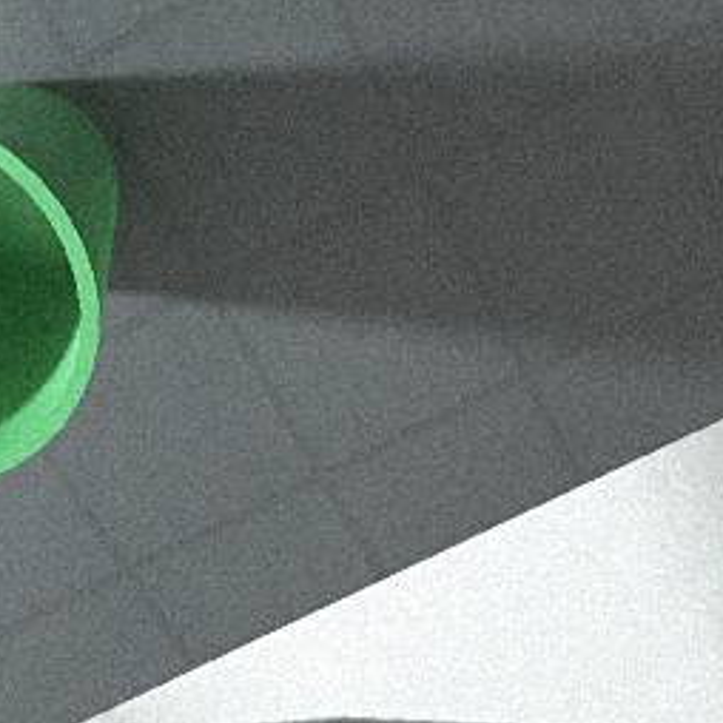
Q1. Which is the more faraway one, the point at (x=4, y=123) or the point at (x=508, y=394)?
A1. The point at (x=508, y=394).

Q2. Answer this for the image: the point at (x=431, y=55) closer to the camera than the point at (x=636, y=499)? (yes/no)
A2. yes

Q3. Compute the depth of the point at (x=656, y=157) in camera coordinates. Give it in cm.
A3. 28.8cm from the camera.

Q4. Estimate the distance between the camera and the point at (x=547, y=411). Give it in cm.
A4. Roughly 31.0cm.

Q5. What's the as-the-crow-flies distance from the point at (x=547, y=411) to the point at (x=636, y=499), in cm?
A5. Somewhere around 88.9cm.

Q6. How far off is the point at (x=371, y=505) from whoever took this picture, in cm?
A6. 31.8cm, roughly.

